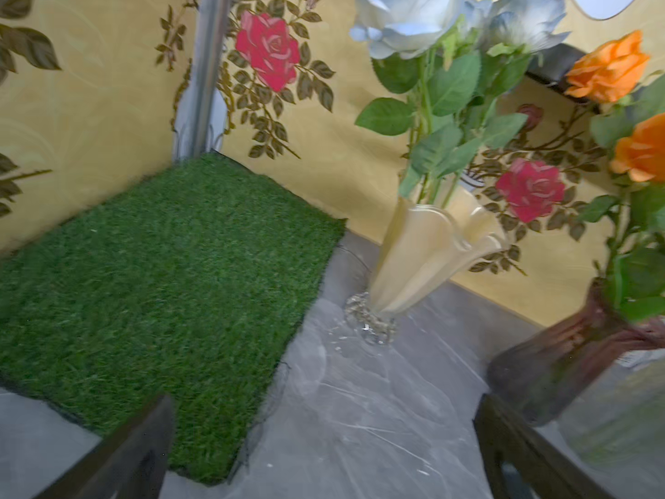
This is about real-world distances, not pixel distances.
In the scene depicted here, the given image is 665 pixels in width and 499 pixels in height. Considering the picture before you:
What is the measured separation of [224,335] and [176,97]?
0.423 meters

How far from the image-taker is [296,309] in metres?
0.438

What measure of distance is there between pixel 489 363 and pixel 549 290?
28.4cm

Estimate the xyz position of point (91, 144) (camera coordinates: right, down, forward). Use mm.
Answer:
(-324, -132, 392)

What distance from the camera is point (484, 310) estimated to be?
0.675 m

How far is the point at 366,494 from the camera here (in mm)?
328

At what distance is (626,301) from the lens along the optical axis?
372 millimetres

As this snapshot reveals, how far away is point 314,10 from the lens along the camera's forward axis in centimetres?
50.4

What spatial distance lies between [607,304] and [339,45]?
52.9 centimetres

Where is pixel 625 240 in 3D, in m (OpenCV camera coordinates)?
(0.354, -0.011, 0.386)

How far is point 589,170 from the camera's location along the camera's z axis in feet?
1.876

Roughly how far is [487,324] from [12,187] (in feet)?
2.497

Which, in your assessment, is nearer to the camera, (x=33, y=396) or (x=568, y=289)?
(x=33, y=396)

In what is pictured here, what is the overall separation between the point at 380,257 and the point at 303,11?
41.4cm

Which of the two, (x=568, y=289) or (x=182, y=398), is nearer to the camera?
(x=182, y=398)

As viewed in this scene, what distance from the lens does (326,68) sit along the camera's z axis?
21.56 inches

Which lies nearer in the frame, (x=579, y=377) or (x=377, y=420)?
(x=377, y=420)

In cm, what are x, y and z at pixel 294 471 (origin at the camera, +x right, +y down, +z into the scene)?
(-4.0, 20.8, 31.5)

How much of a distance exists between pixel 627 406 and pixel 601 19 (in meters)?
0.522

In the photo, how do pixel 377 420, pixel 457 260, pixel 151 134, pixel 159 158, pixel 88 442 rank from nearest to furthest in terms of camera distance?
pixel 88 442 → pixel 457 260 → pixel 377 420 → pixel 151 134 → pixel 159 158

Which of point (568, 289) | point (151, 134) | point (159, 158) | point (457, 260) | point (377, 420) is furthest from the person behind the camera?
point (568, 289)

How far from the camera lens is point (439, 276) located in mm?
386

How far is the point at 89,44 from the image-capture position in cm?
32.7
